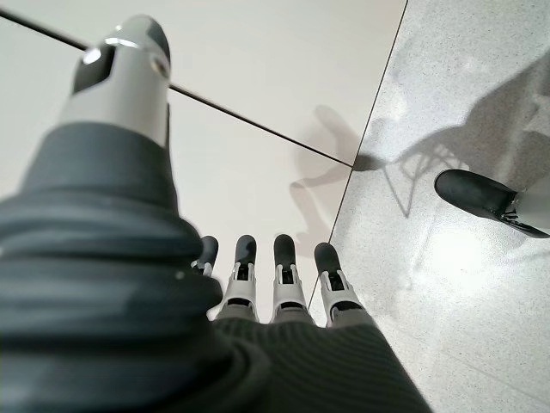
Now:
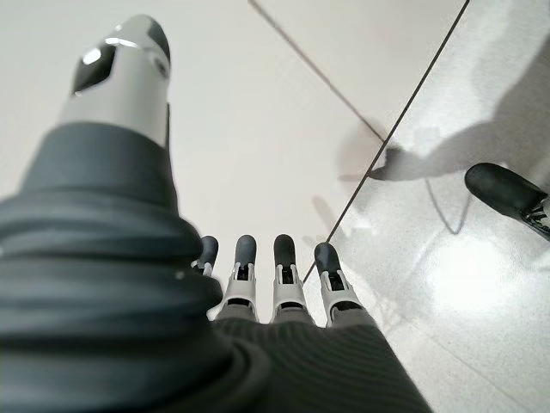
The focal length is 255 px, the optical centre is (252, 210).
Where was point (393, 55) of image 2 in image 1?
[342, 95]
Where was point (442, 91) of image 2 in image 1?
[394, 109]
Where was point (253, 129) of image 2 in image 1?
[221, 204]
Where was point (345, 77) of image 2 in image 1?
[302, 127]
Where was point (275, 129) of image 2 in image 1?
[244, 195]
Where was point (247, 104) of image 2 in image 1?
[210, 185]
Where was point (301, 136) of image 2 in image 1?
[271, 191]
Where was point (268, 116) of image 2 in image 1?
[234, 187]
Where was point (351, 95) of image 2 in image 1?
[311, 141]
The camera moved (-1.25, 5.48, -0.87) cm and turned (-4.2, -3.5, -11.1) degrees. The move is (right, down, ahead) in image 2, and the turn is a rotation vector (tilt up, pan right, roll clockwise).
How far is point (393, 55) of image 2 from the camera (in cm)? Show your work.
In image 1: (342, 95)
Lens distortion: small
Corrected for the turn = (342, 95) rotated by (4.2, 3.5, 11.1) degrees = (387, 91)
Parallax in y = 91 - 55 = 36 px
Pixels from centre = 91 - 210 = -119 px
Depth = (focal length · move down - pixels from centre · move ahead) / parallax = (255 · 5.48 - (-119) · (-0.87)) / 36 = (1397.4 - 103.53) / 36 = 1293.87 / 36 = 35.9 cm
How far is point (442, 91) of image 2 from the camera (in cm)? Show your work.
In image 1: (394, 109)
Lens distortion: small
Corrected for the turn = (394, 109) rotated by (4.2, 3.5, 11.1) degrees = (440, 116)
Parallax in y = 116 - 91 = 25 px
Pixels from centre = 116 - 210 = -94 px
Depth = (focal length · move down - pixels from centre · move ahead) / parallax = (255 · 5.48 - (-94) · (-0.87)) / 25 = (1397.4 - 81.78) / 25 = 1315.62 / 25 = 52.6 cm
